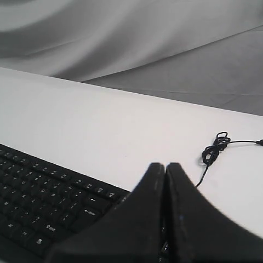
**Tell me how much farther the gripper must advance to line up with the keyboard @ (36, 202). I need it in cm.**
about 19.5 cm

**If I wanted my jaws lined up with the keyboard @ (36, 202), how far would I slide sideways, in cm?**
left by 16.2 cm

